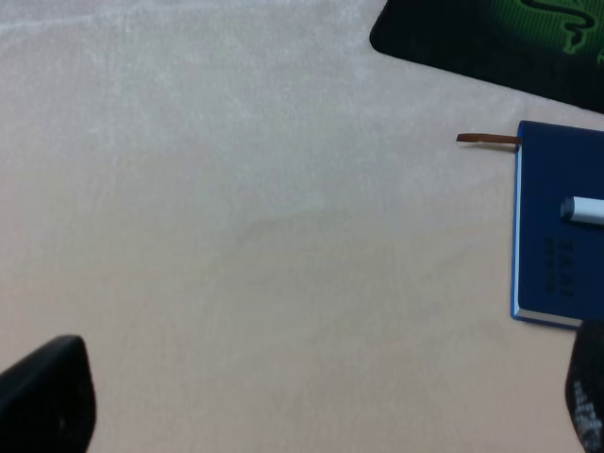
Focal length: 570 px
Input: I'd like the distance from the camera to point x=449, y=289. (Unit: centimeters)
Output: 37 cm
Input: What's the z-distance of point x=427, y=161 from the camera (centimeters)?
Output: 42 cm
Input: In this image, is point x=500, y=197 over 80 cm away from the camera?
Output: no
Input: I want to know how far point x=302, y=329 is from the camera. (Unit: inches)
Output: 14 in
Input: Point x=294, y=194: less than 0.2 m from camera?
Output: no
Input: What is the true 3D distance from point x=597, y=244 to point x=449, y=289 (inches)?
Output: 4 in
